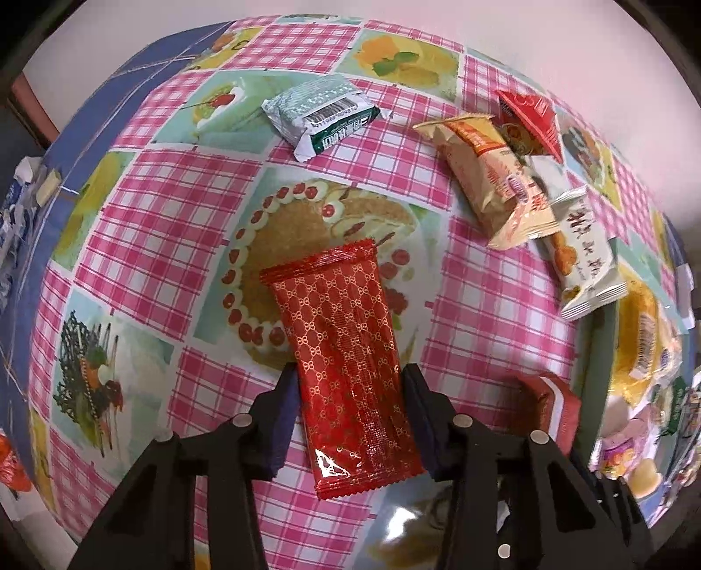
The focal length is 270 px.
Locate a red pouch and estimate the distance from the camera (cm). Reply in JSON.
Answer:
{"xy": [530, 119], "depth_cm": 13.0}

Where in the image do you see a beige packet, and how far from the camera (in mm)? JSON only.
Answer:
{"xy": [495, 176], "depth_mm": 122}

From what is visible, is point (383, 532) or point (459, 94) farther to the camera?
point (459, 94)

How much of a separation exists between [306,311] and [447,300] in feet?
0.251

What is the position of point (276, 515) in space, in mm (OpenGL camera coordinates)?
(-40, -116, -108)

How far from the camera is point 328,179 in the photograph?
0.499 feet

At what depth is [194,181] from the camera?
14.6cm

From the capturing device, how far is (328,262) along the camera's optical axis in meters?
0.124

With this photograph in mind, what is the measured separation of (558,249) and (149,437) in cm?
28.2

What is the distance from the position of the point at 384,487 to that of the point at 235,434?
0.303 feet

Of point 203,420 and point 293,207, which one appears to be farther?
point 293,207

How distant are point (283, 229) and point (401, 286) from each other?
7.2 centimetres

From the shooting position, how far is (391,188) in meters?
0.154

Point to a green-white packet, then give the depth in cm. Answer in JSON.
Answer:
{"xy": [320, 114], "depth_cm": 13.3}

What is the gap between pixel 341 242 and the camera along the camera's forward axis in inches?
5.66

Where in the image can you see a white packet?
(583,259)

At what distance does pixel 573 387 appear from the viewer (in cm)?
13.6

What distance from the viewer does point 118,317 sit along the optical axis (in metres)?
0.122

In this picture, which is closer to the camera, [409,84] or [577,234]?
[577,234]

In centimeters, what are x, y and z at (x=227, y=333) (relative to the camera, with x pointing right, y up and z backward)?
(-6.3, -1.7, -12.9)

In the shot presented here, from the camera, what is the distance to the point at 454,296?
0.466 feet
